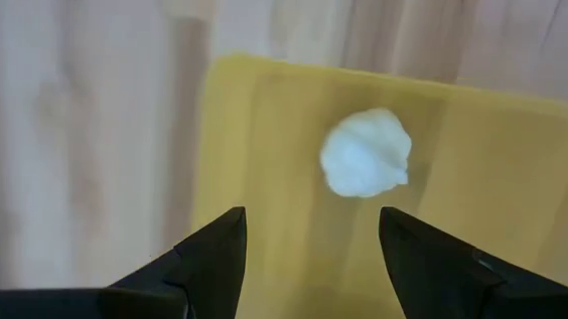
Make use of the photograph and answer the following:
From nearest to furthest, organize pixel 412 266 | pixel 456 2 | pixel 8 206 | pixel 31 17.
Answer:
pixel 412 266 → pixel 456 2 → pixel 31 17 → pixel 8 206

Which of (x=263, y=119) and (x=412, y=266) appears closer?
(x=412, y=266)

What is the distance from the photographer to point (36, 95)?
28.2 cm

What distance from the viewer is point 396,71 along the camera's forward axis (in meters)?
0.22

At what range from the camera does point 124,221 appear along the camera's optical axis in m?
0.29

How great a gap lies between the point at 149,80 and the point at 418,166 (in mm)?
214

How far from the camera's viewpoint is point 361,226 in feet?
0.82

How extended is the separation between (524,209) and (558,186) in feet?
0.08

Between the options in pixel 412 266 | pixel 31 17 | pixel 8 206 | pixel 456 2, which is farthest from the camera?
pixel 8 206

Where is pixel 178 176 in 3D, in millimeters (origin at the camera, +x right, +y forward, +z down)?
(-88, 272, 14)

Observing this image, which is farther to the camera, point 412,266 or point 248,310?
point 248,310

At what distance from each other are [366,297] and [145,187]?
207mm

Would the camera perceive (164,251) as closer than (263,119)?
No

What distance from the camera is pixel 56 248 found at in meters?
0.32

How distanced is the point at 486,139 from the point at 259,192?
16.6 cm

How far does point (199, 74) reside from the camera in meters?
0.25

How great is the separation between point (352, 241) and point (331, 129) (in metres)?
0.09

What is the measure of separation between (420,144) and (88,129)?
0.882ft

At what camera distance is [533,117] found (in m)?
0.21

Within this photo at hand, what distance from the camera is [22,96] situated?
28.5cm

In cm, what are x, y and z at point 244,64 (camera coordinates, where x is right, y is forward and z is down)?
(-2.9, 24.0, -6.9)

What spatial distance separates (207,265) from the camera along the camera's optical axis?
0.07 meters

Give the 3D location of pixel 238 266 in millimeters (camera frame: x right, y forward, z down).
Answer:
(-13, 92, 31)
